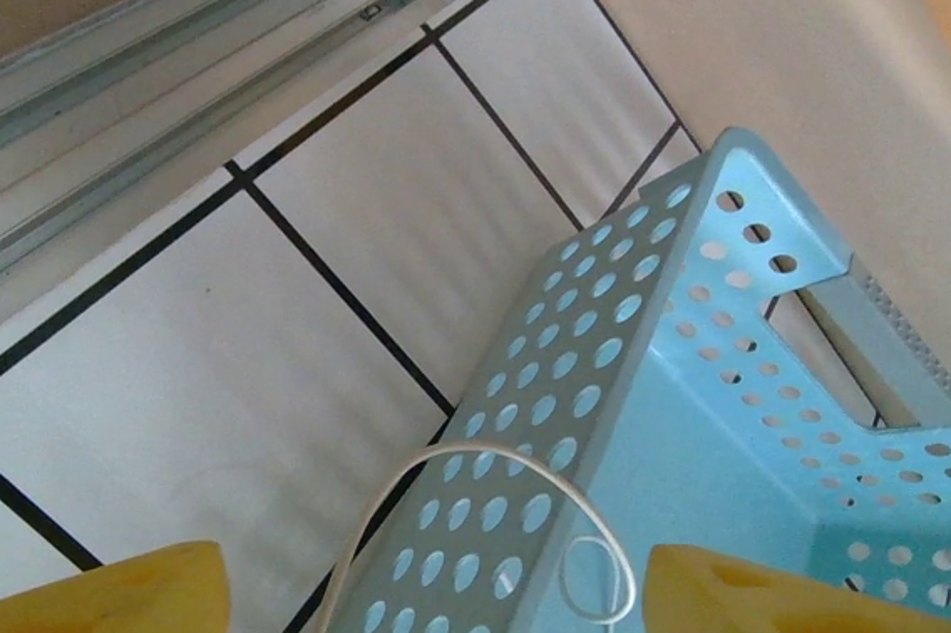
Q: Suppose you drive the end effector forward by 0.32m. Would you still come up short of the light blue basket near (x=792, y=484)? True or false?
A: False.
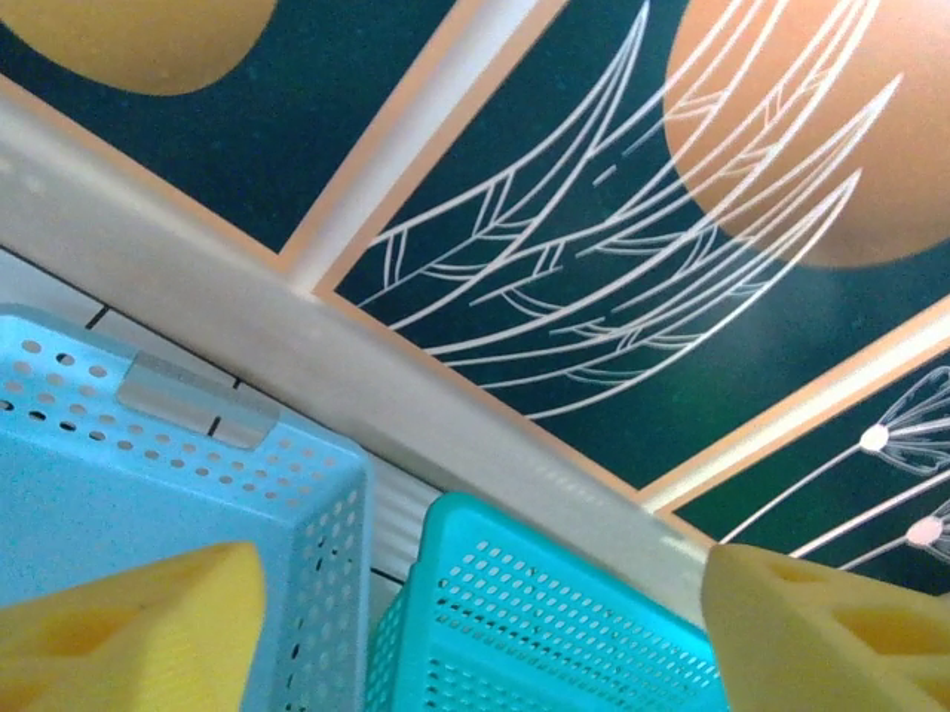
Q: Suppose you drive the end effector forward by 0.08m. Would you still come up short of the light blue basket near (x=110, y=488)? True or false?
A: True.
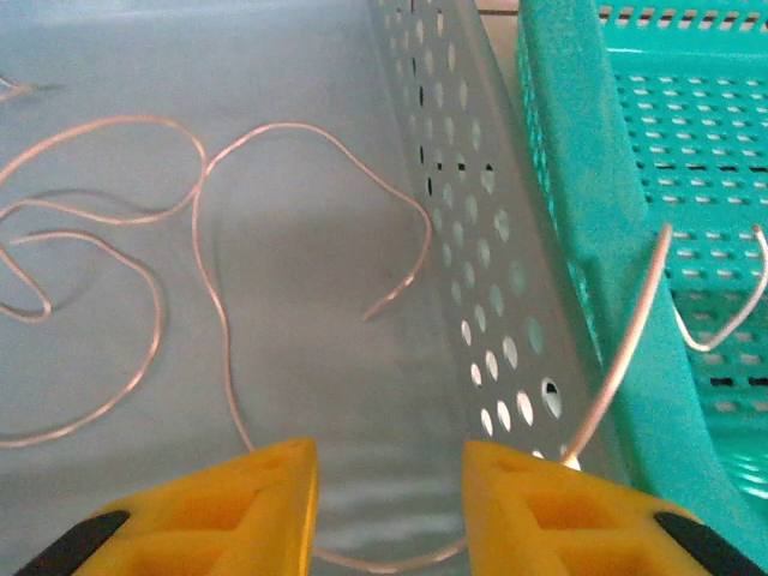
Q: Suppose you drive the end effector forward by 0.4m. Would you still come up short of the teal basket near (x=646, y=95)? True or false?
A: False.
